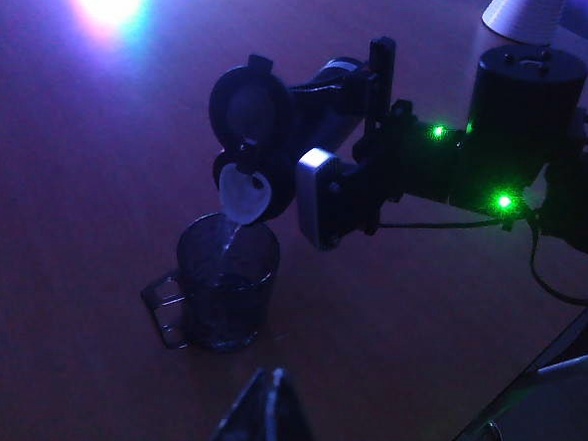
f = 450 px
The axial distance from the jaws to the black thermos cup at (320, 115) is 27.1 cm.
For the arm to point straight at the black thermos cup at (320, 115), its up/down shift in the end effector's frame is 2.7 cm down.
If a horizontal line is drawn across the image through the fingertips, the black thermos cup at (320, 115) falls above it.
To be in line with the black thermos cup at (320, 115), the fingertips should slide 1.2 cm to the right.
